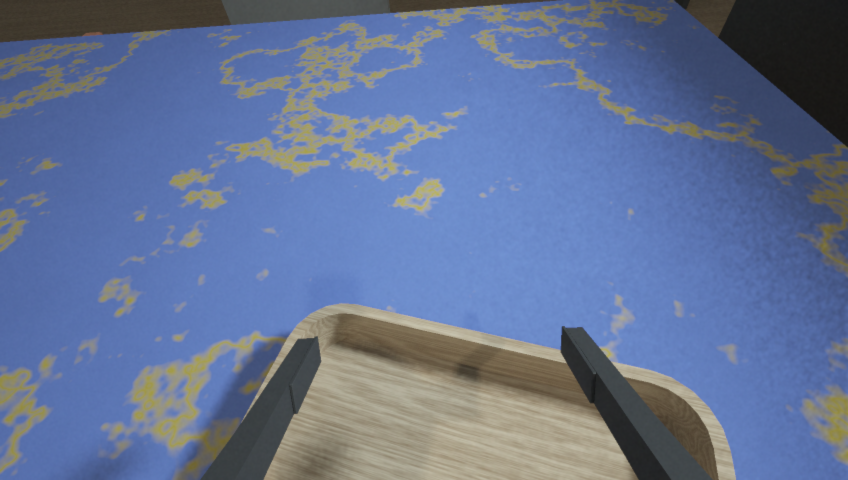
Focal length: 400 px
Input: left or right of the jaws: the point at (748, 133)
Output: I'm going with right.
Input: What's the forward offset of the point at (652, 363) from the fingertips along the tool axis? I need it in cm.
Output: Approximately 8.6 centimeters.
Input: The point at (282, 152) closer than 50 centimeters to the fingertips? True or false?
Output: true
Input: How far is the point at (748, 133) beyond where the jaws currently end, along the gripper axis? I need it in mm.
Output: The point at (748, 133) is 276 millimeters ahead.
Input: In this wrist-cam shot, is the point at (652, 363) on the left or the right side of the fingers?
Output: I'd say right.
